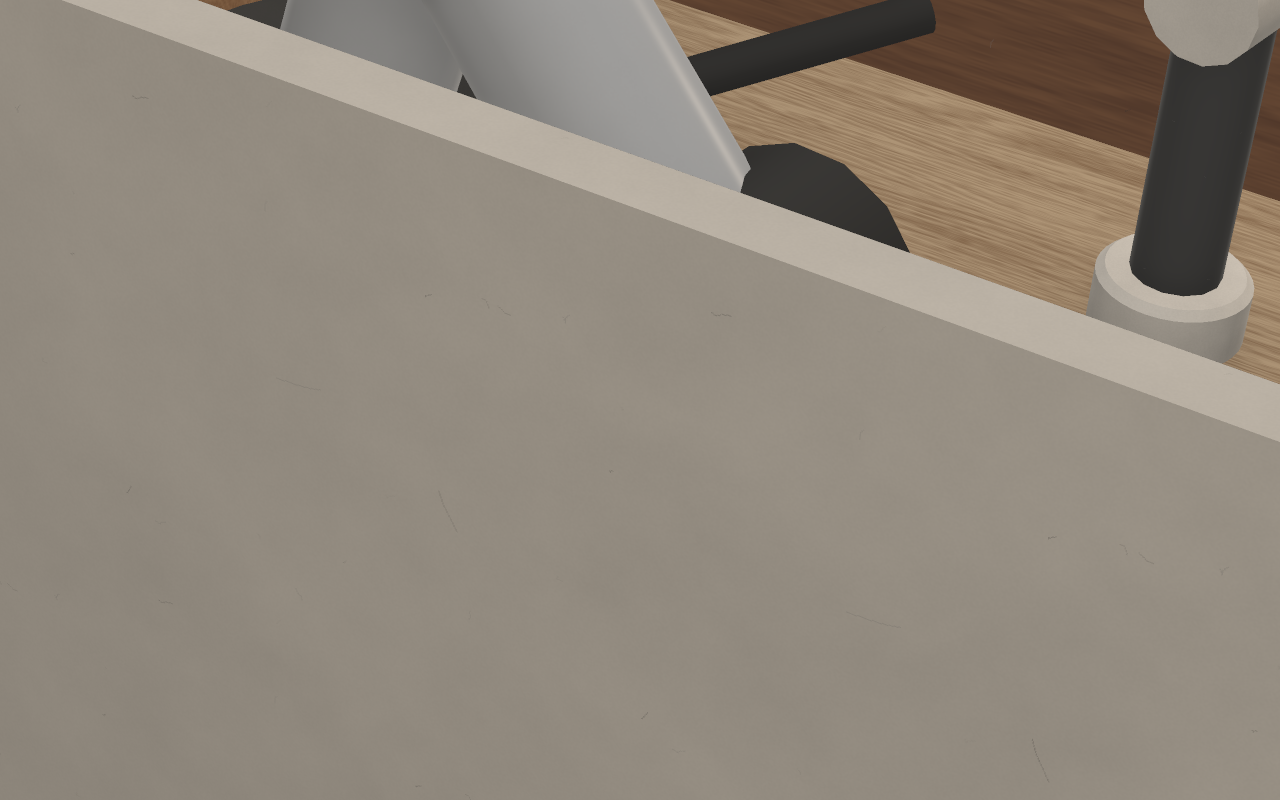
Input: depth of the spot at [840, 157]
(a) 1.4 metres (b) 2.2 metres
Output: a
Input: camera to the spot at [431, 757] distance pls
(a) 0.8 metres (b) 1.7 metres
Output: a
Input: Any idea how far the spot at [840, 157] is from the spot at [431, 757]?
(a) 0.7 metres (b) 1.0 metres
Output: a
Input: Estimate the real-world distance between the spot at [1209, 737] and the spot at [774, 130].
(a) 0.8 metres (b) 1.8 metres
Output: a
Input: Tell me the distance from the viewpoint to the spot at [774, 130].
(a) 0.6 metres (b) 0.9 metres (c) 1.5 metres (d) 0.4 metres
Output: c
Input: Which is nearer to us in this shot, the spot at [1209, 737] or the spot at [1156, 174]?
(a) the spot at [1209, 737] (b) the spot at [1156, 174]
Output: a
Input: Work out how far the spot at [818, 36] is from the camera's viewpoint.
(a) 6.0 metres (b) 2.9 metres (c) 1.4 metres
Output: c
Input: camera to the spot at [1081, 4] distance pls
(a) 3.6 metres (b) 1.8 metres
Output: b
